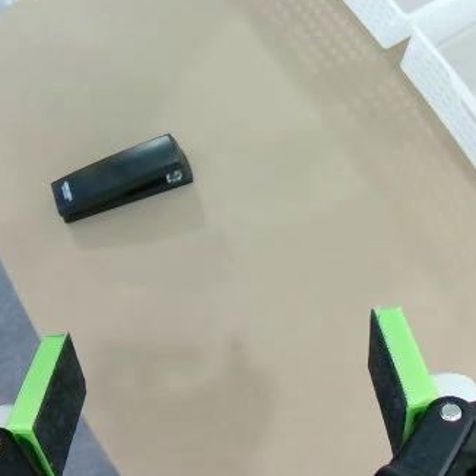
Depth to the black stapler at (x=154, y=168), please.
The black stapler at (x=154, y=168) sits 426 mm from the camera.
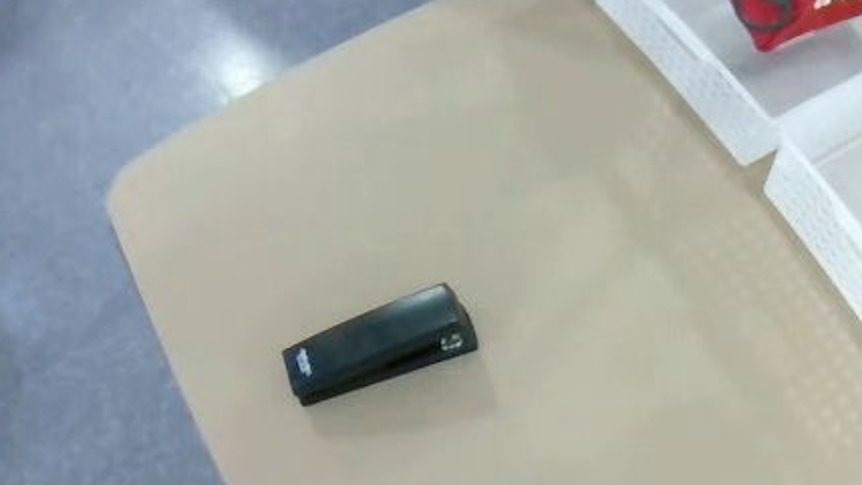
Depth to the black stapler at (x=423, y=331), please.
The black stapler at (x=423, y=331) sits 426 mm from the camera.
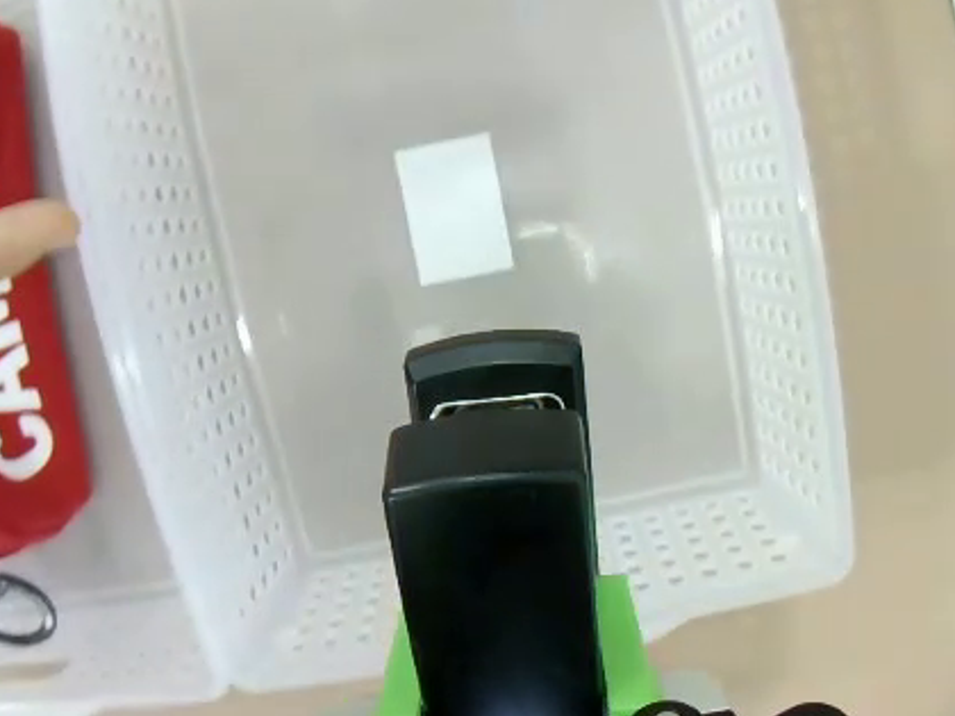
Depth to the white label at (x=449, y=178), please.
The white label at (x=449, y=178) sits 295 mm from the camera.
